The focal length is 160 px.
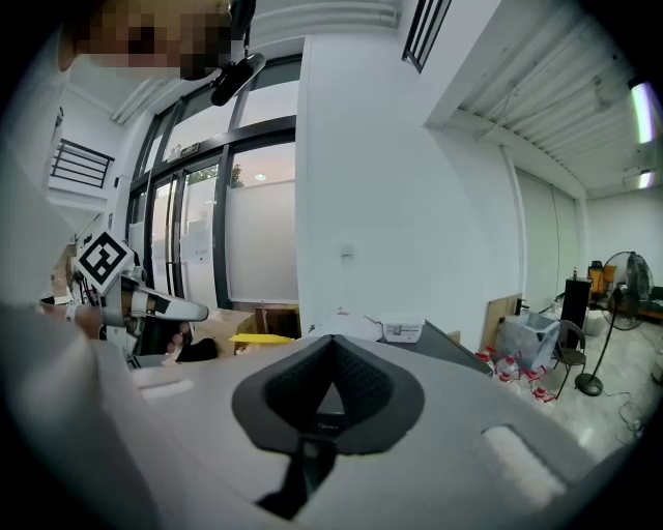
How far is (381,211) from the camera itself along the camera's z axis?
1068mm

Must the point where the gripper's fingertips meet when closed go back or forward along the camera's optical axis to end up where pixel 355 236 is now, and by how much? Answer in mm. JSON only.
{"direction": "forward", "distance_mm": 980}

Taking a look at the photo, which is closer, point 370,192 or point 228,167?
point 370,192

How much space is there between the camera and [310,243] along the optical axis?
43.54 inches

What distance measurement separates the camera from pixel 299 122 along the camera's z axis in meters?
1.073

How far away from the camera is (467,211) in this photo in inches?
40.13

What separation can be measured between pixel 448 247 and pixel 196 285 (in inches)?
101.48

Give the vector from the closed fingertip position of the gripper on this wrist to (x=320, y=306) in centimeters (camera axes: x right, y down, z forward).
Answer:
(-5.6, 29.0, 100.8)

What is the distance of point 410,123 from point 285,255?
5.511ft

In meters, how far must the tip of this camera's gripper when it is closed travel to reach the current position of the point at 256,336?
0.948

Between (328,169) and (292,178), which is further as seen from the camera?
(292,178)

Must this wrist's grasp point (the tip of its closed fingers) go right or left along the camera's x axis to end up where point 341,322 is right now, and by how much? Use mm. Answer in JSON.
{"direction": "right", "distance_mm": 53}

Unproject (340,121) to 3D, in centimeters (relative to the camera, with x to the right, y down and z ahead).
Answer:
(9.4, -118.0, 106.3)

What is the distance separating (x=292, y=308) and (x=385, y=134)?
5.896ft

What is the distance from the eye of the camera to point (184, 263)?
4.952ft

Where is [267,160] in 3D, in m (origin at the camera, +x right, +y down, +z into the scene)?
(-0.661, -1.072, 1.449)

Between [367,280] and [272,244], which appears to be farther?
[272,244]

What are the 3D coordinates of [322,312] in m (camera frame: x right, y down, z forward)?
(-0.048, 0.383, 1.115)

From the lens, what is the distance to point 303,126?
3.519 feet

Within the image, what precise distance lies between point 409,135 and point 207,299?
8.639 feet

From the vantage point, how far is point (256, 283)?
4.833 feet

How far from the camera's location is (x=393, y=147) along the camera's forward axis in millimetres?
1044

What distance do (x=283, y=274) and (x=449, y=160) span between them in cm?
183.4

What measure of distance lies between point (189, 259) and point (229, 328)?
1180 mm

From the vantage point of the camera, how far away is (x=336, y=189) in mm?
1085
